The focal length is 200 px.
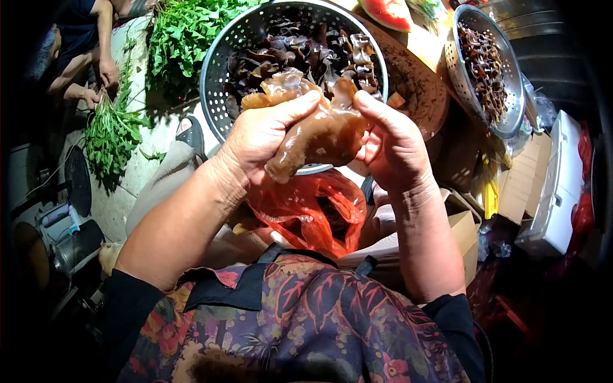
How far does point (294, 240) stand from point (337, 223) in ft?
0.679

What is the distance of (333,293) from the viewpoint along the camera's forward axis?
17.6 centimetres

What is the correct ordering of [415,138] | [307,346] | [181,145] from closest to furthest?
[307,346], [415,138], [181,145]

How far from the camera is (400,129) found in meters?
0.163

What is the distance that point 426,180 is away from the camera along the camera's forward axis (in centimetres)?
18.1

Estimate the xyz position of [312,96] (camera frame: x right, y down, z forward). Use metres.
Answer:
(0.003, -0.087, 0.182)

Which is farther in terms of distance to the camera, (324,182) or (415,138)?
(324,182)

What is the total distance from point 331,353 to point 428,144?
0.814 meters

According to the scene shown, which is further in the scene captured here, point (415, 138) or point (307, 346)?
point (415, 138)

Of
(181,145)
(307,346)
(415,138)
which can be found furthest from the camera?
(181,145)

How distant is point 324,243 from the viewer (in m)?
0.506

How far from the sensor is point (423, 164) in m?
0.175

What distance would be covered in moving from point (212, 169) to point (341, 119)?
13.8 centimetres

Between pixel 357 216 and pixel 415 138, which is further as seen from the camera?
pixel 357 216

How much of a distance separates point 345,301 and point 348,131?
0.175 metres

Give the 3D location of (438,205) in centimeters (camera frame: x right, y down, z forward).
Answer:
(14.8, 2.4, 18.8)

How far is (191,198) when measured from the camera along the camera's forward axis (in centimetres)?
16.8

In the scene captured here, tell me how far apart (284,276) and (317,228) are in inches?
12.10

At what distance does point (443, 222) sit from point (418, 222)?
0.113 ft

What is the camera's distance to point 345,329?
6.00 inches

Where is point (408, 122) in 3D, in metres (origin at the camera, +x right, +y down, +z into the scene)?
(0.106, -0.065, 0.182)

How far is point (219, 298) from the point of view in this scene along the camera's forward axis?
0.158 metres

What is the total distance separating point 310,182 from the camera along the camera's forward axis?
498mm
